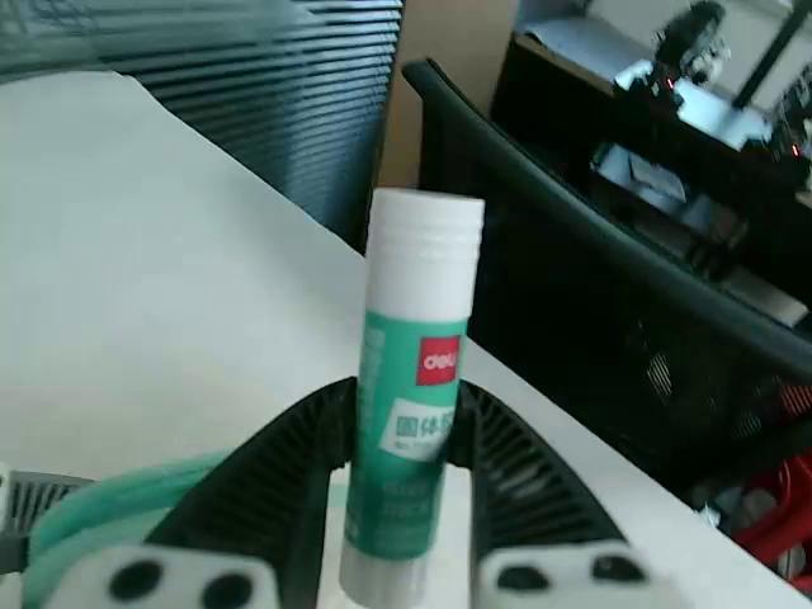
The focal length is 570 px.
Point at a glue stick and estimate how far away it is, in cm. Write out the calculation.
Position in the image: (412, 368)
Endpoints: (357, 395), (455, 407)
Size in the image = √((455 − 357)² + (407 − 395)²) = 99 px
Physical size ≈ 2.1 cm
Depth = focal length × physical size / size in the image = 570 × 2.1 / 99 = 12.1 cm
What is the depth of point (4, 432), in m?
0.362
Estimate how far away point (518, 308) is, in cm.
61.8
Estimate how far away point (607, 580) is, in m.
0.077
